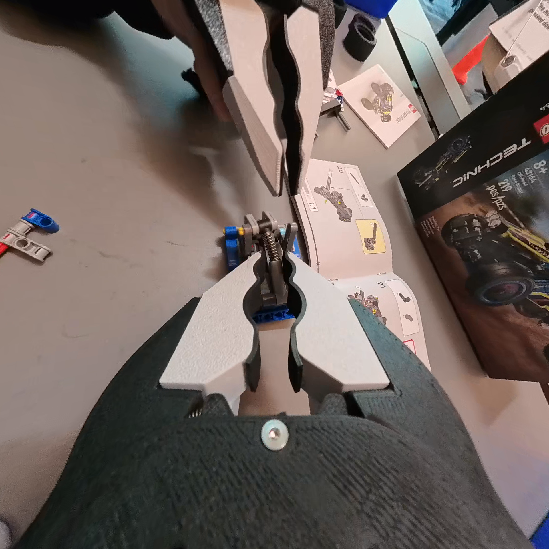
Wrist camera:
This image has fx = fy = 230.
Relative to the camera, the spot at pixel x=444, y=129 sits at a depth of 39.4 centimeters.
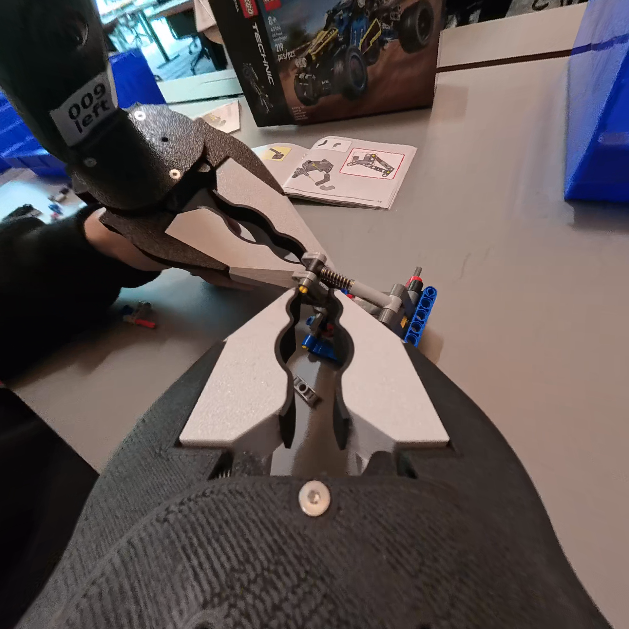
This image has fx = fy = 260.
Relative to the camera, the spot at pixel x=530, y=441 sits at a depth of 13.1 centimeters.
